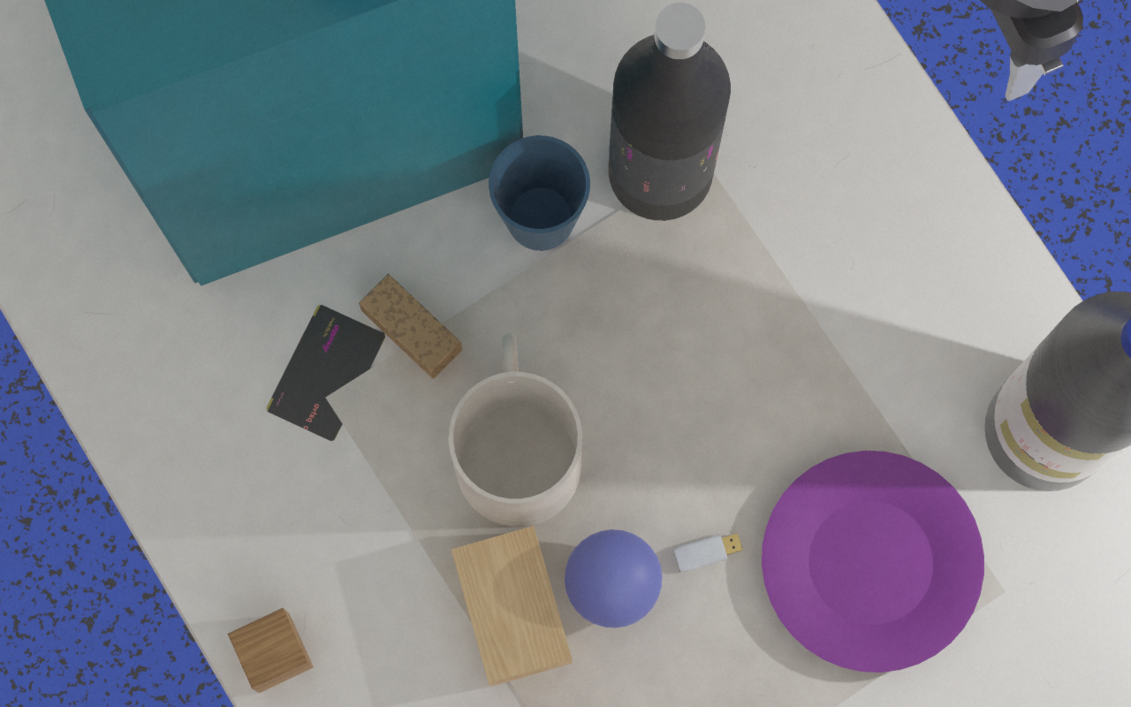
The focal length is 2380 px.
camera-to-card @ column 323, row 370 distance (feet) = 5.5
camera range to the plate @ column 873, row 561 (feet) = 5.4
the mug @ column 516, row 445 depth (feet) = 5.5
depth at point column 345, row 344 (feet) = 5.6
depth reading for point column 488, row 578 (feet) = 5.3
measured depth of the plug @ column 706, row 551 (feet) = 5.4
